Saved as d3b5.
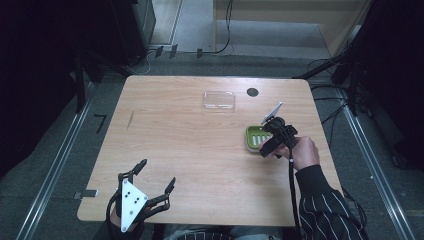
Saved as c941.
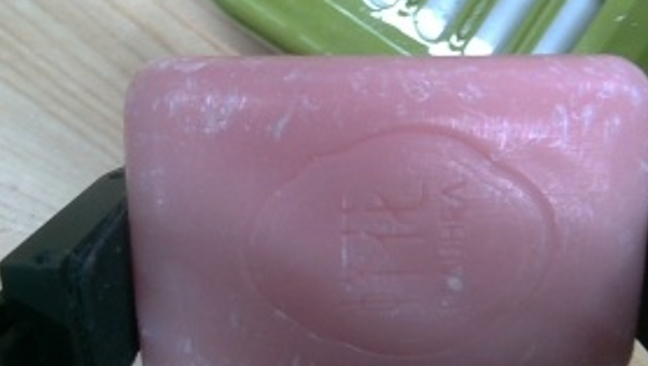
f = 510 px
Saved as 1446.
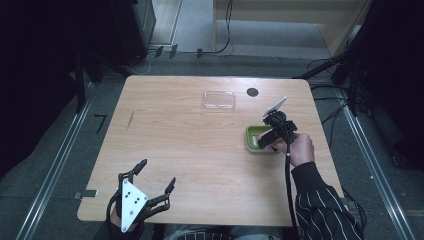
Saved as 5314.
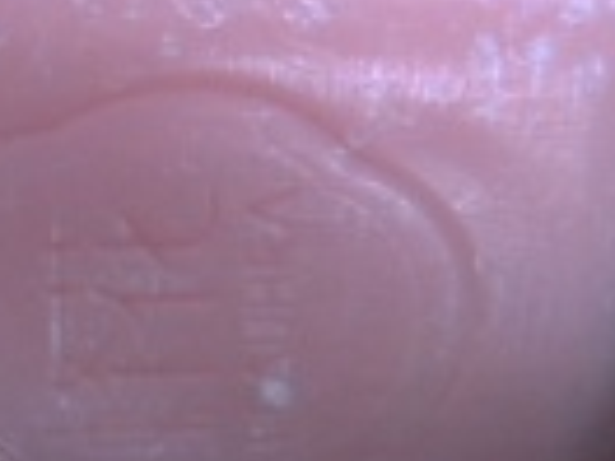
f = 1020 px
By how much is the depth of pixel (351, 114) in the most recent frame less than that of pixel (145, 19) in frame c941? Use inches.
3.5 in.
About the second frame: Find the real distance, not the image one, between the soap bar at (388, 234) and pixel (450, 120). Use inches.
Approx. 0.7 in.
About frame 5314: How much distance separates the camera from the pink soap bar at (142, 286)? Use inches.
Approx. 2.6 in.
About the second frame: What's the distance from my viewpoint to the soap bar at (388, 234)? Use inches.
Approx. 2.6 in.
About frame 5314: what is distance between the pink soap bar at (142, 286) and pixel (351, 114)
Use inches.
Approx. 0.7 in.
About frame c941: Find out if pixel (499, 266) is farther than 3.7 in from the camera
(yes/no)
No.
